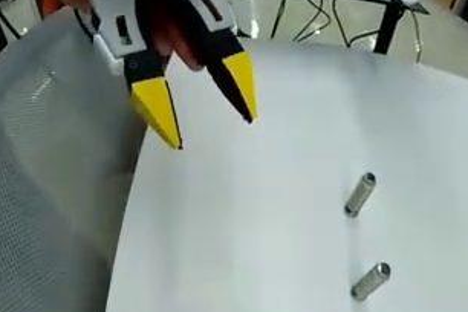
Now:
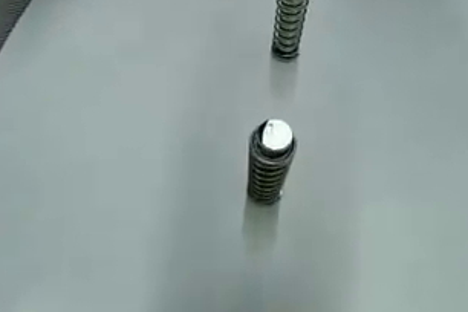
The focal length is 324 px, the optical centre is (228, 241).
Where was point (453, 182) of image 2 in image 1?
[443, 271]
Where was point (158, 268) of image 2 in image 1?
out of view
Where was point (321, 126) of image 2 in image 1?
[377, 254]
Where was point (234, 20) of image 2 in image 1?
[317, 188]
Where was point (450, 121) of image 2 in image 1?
[438, 237]
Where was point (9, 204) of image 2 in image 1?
[196, 310]
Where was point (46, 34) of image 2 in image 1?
[180, 181]
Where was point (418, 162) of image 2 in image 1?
[424, 265]
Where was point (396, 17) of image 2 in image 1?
[402, 172]
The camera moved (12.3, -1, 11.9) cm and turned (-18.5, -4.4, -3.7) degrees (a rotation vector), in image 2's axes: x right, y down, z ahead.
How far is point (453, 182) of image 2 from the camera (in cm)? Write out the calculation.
Same point in image 1: (443, 271)
Lens distortion: too large to triangulate
Depth by eye ≈ 15.1 cm
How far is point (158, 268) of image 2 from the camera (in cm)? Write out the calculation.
Same point in image 1: out of view, so can't triangulate
Depth by eye ≈ 15.0 cm
